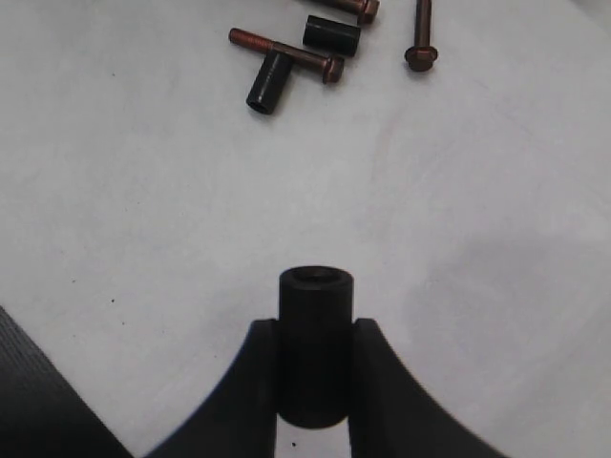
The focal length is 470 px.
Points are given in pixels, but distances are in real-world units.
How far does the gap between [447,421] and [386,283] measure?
0.680ft

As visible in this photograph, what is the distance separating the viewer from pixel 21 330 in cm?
26.4

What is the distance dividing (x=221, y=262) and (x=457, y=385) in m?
0.154

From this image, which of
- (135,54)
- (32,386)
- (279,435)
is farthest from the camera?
(135,54)

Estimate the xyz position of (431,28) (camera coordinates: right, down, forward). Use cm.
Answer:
(7.6, -11.6, 30.4)

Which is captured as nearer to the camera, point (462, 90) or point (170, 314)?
point (170, 314)

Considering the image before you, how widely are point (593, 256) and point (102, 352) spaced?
0.965 feet

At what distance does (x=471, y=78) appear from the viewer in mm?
300

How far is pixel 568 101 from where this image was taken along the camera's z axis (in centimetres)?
30.2

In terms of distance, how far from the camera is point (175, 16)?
294mm

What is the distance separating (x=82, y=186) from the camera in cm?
27.7

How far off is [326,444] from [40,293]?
182 mm

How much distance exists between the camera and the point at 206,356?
269 mm

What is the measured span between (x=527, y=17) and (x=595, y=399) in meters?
0.239

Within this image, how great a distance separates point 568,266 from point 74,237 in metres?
0.293

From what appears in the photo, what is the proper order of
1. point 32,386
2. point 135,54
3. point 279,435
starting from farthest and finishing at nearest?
point 135,54 → point 32,386 → point 279,435

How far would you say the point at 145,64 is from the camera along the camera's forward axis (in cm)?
28.9

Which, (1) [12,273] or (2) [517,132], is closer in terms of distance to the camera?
(1) [12,273]

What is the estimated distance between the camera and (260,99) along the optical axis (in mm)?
276

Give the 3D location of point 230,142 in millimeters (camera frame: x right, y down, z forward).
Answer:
(-50, -41, 286)

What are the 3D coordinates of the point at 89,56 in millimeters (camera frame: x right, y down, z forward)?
(-135, -92, 287)

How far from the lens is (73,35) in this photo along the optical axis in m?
0.288

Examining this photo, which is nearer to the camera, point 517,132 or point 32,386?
point 32,386
